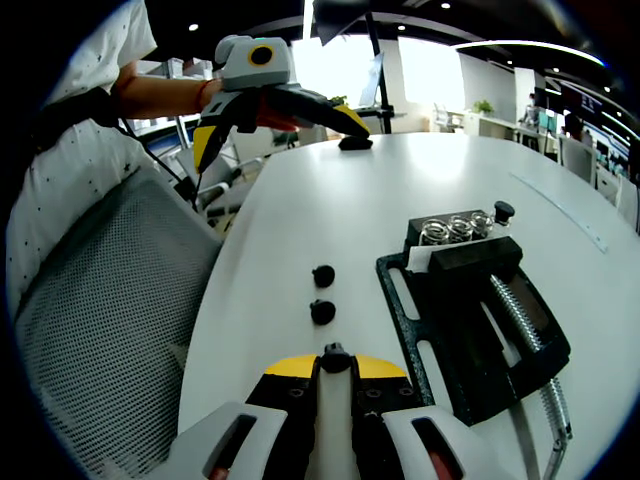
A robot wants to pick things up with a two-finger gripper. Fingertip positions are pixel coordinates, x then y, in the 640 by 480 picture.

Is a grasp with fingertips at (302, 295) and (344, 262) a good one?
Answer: Yes

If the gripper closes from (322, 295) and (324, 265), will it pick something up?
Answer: Yes

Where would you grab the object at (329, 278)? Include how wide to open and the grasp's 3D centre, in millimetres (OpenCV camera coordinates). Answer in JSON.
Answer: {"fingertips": [[297, 297], [347, 259]], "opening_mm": 58, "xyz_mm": [-6, 19, 180]}

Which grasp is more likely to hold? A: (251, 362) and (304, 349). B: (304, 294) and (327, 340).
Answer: B

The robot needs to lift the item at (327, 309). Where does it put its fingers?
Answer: [[298, 320], [348, 304]]

